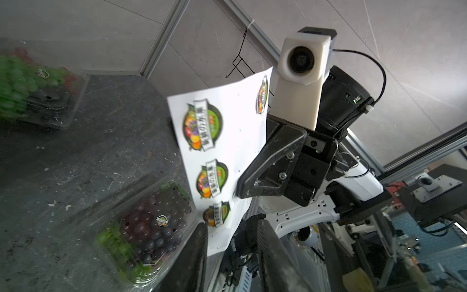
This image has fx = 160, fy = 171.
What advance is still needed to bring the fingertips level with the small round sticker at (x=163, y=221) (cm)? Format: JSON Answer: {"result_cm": 17.5}
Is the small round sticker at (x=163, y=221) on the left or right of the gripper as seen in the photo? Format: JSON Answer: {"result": "left"}
